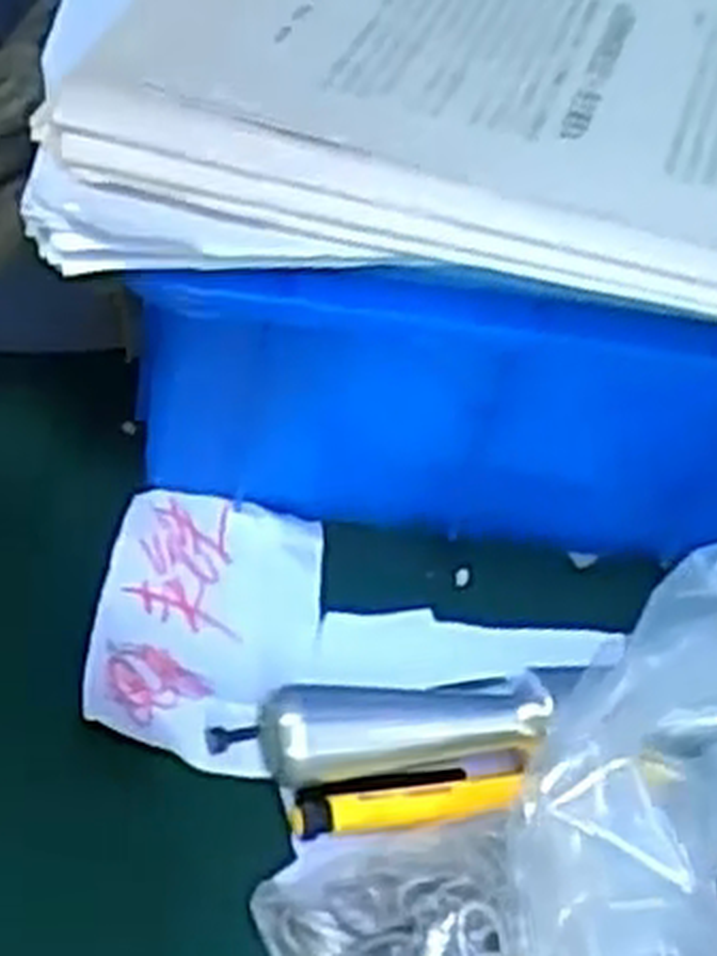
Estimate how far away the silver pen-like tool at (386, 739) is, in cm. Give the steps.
Edges: (254, 734), (548, 719)
True size parallel to the image plane ≈ 6.5 cm
Size in pixels = √((548 - 254)² + (734 - 719)²) = 294 px
Focal length ≈ 1390 px
Distance = focal length × true size / size in pixels = 1390 × 6.5 / 294 = 30.7 cm
